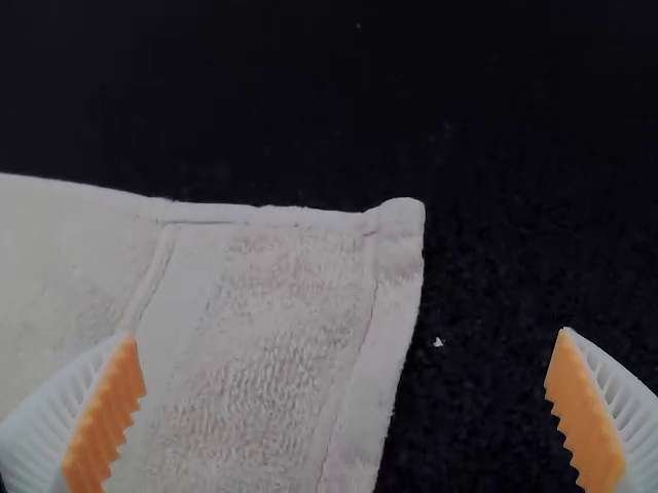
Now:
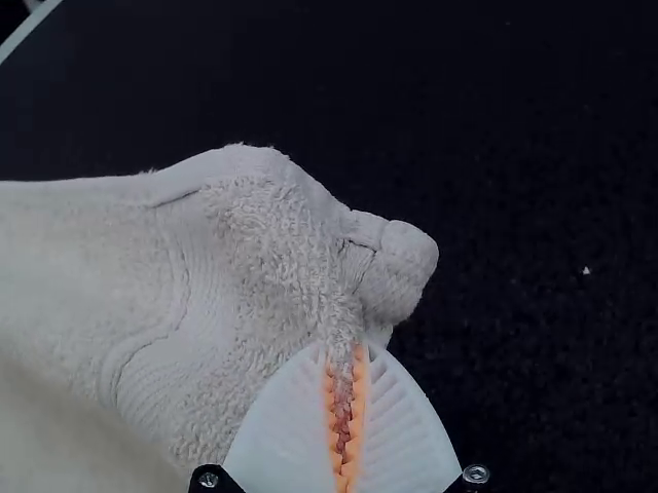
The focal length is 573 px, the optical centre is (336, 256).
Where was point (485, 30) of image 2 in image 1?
[328, 38]
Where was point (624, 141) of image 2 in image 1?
[493, 170]
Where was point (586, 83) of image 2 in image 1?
[447, 99]
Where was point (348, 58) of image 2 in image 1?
[168, 74]
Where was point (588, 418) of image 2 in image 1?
out of view
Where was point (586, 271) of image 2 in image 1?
[438, 342]
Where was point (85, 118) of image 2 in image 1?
out of view
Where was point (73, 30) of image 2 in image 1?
out of view
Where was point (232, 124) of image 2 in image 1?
[42, 155]
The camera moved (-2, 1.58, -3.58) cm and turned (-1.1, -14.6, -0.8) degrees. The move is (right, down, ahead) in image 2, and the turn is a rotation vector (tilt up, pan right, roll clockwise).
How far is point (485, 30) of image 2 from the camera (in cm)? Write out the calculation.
Match in image 1: (328, 38)
Lens distortion: too large to triangulate
Estimated depth ≈ 26.8 cm
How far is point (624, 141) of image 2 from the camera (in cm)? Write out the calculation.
Match in image 1: (493, 170)
Lens distortion: too large to triangulate
Estimated depth ≈ 19.8 cm
